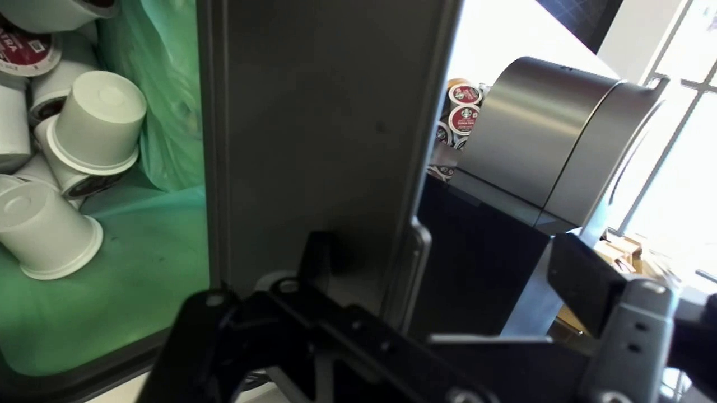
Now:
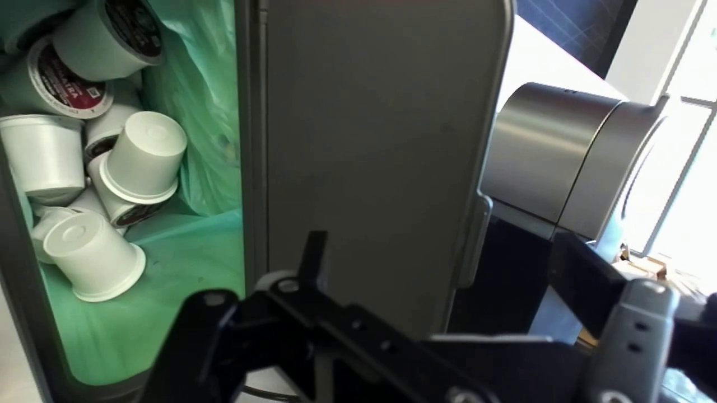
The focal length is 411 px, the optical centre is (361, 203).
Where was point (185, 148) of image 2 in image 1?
[144, 115]
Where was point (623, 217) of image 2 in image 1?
[610, 203]
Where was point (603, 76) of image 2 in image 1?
[595, 51]
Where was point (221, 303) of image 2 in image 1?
on the gripper
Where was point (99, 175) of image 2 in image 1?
[47, 141]
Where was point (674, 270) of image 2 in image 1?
[648, 250]
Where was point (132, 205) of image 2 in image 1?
[85, 175]
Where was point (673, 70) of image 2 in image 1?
[664, 49]
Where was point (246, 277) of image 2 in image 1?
[211, 260]
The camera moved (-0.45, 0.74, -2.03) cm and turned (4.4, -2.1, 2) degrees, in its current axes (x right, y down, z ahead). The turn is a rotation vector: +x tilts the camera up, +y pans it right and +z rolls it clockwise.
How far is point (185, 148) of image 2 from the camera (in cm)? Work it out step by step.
In image 1: (144, 115)
Lens distortion: small
Corrected for the turn = (144, 115) rotated by (-4.4, 2.1, -2) degrees = (163, 156)
Shift in x = 163 − 185 = -22 px
Pixels from centre = 163 − 361 = -198 px
Depth = (focal length × move right − pixels from centre × move ahead) / shift = (411 × (-0.45) − (-198) × (-2.03)) / (-22) = (-184.95 − 401.94) / (-22) = -586.89 / (-22) = 26.7 cm
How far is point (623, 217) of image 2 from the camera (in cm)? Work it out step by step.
In image 1: (610, 203)
Lens distortion: small
Corrected for the turn = (610, 203) rotated by (-4.4, 2.1, -2) degrees = (632, 226)
Shift in x = 632 − 623 = 9 px, too small to triangulate
Depth by eye ≈ 36.5 cm
